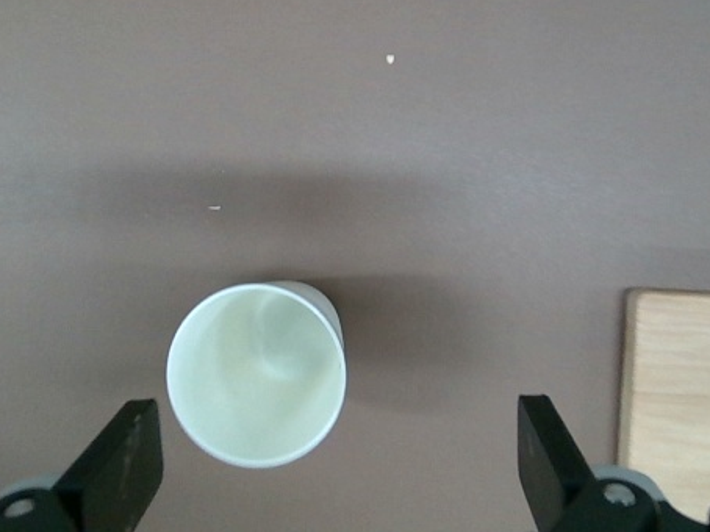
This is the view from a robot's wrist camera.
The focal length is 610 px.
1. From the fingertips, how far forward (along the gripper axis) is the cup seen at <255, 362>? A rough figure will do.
Along the tool axis, the cup seen at <255, 362> sits beyond the tool tip by 0.16 m.
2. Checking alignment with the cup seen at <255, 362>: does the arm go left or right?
To grasp the cup seen at <255, 362>, the jaws have to slide left.
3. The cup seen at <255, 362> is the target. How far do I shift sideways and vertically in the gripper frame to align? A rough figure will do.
In the gripper's frame, pointing the fingers straight at the cup seen at <255, 362> calls for a shift of 0.05 m left and 0.05 m down.
